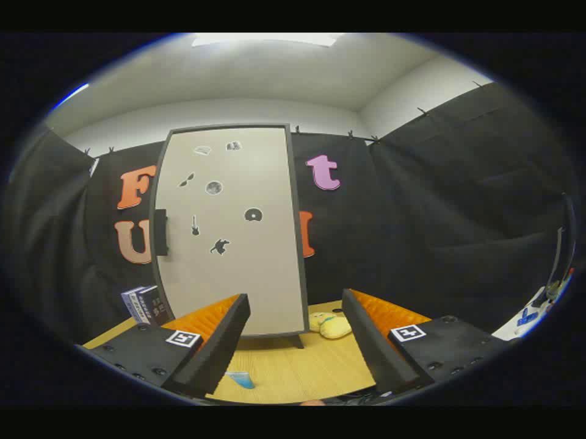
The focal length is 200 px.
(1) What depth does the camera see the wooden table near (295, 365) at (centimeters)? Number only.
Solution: 47.4
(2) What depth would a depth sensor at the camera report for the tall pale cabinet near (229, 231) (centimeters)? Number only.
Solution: 47.7
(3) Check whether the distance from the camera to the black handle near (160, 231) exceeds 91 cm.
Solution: no
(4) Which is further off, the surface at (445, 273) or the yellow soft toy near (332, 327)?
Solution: surface at (445, 273)
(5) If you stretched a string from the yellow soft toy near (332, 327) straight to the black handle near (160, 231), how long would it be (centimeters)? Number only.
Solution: 69.0
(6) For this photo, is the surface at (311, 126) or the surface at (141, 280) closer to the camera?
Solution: surface at (141, 280)
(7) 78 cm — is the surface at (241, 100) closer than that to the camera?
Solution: no
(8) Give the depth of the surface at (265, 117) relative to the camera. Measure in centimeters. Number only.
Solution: 189.2
